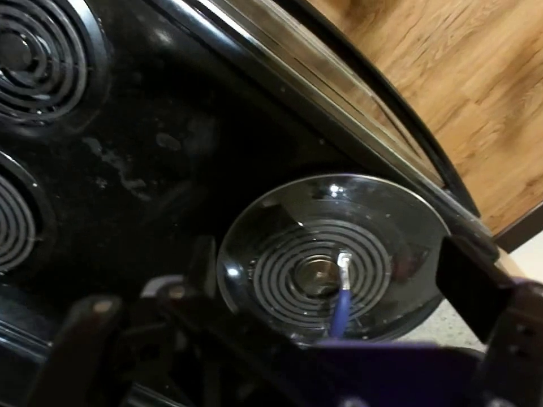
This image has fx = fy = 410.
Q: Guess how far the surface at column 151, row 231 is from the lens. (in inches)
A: Looks like 21.1 inches.
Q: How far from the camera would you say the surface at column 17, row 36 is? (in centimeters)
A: Roughly 40.1 centimeters from the viewpoint.
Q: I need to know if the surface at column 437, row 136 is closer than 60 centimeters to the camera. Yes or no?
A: No.
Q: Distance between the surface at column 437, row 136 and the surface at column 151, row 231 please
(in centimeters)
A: Roughly 116.9 centimeters in a straight line.
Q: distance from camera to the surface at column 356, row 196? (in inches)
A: The surface at column 356, row 196 sits about 19.9 inches away.
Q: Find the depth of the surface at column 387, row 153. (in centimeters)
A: I'd say 49.4 centimeters.
